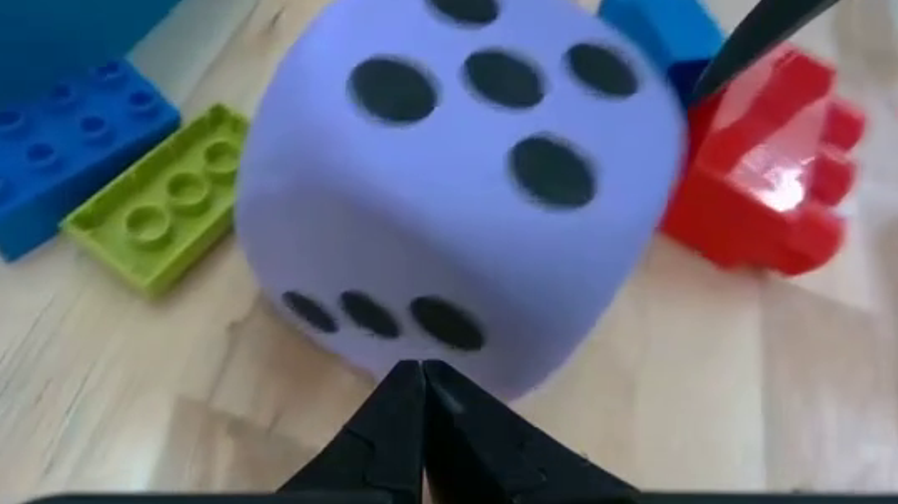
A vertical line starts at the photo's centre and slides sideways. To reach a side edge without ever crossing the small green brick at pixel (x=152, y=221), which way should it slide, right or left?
right

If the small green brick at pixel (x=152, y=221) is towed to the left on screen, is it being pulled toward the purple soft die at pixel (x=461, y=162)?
no

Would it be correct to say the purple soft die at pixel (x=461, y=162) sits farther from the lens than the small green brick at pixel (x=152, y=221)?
no

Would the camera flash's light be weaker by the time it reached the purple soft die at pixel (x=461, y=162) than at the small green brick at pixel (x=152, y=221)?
no

